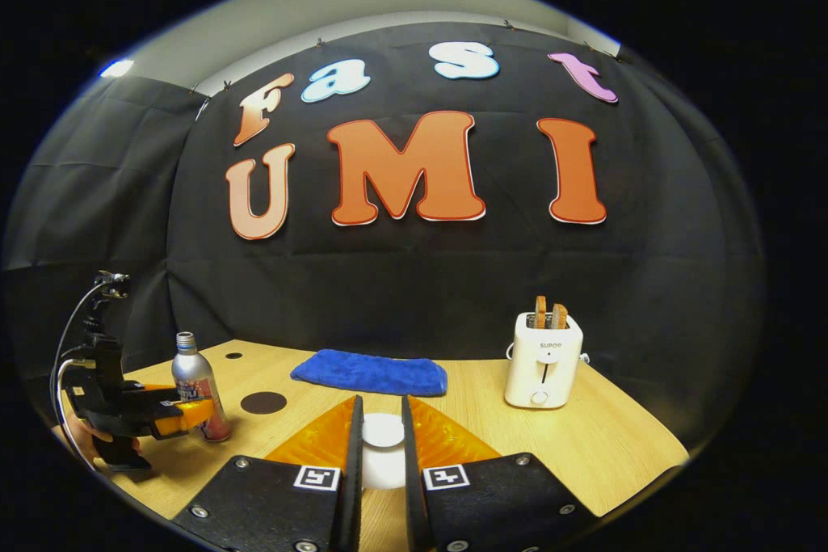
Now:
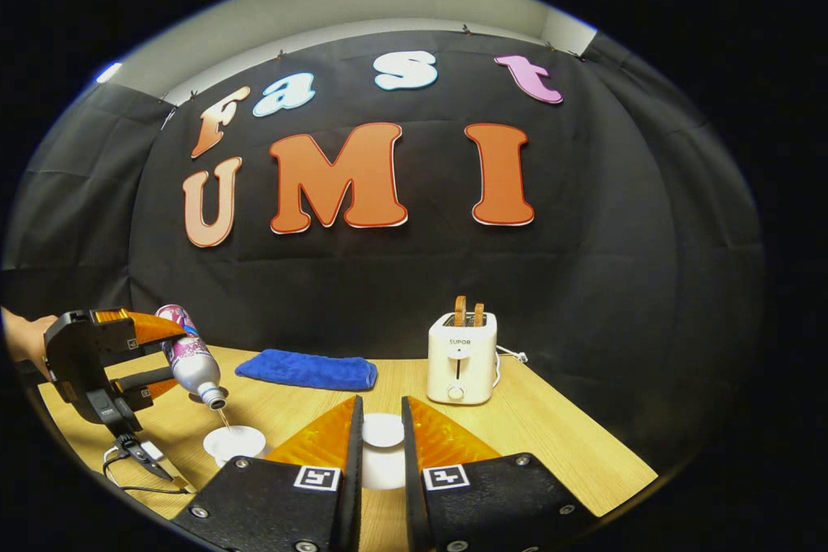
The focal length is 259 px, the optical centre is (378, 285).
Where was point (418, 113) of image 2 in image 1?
[487, 103]
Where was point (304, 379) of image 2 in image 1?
[370, 384]
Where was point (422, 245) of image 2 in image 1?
[497, 241]
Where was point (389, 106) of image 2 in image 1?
[455, 94]
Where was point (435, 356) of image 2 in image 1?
[521, 360]
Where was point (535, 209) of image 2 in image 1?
[607, 208]
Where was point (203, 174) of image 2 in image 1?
[250, 162]
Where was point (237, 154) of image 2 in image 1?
[289, 141]
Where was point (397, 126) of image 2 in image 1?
[468, 115]
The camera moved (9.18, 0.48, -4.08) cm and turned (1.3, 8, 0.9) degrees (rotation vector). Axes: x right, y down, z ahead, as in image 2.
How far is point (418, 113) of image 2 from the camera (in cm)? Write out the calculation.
In image 1: (487, 103)
Lens distortion: too large to triangulate
Depth by eye ≈ 54.2 cm
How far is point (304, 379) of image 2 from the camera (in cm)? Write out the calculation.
In image 1: (370, 384)
Lens distortion: too large to triangulate
Depth by eye ≈ 56.2 cm
